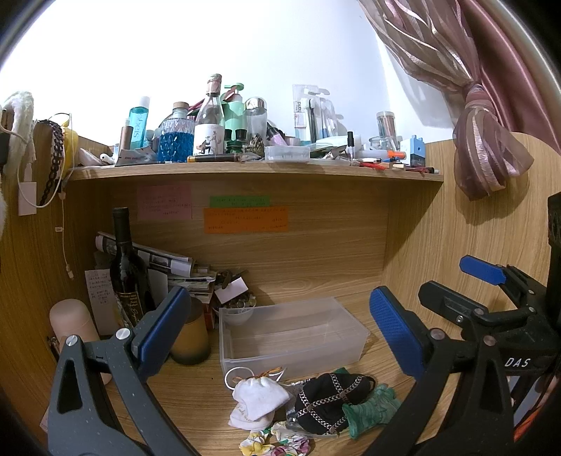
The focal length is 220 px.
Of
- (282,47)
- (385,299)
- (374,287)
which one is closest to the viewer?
(385,299)

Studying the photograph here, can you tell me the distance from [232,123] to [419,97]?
20.33 inches

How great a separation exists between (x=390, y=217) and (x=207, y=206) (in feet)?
1.65

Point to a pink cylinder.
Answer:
(75, 324)

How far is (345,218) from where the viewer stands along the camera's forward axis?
565 mm

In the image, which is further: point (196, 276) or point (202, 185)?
point (202, 185)

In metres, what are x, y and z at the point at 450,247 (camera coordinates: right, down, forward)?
(0.376, 0.041, 0.367)

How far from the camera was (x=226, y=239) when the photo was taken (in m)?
0.51

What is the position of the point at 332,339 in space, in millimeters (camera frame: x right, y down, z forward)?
(112, 237, 414)

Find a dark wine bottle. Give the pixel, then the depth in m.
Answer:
[128,267], 0.272 m

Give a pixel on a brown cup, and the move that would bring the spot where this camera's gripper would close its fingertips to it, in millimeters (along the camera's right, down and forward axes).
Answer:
(191,333), offset (-147, 140, 178)

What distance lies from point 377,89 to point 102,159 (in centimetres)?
75.6

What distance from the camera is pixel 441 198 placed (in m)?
0.39

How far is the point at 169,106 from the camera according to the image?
0.43 metres

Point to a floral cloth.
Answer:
(277,444)

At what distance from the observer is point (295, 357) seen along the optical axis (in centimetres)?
29.0

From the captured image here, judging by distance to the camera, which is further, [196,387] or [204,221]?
[204,221]

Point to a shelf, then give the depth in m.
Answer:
(256, 169), 0.289 m

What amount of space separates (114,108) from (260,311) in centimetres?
64.6

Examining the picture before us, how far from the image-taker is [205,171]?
27.3 cm

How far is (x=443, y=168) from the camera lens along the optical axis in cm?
37.1

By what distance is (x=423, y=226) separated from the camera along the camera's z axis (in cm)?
45.3

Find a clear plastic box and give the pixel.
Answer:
(293,336)
